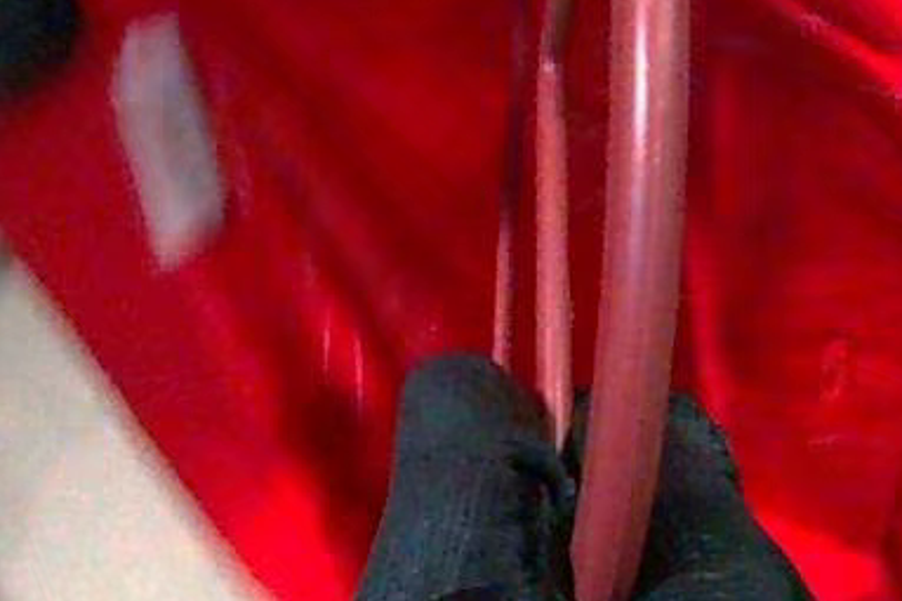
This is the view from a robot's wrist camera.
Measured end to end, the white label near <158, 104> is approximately 39 mm.
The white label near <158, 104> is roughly 14 mm across.
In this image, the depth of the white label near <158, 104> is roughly 157 mm.
